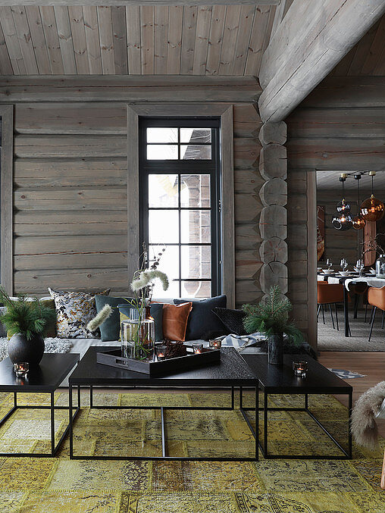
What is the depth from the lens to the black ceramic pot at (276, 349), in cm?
325.4
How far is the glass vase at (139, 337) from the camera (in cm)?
325.0
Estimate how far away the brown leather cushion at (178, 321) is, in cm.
467.6
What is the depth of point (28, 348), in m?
3.205
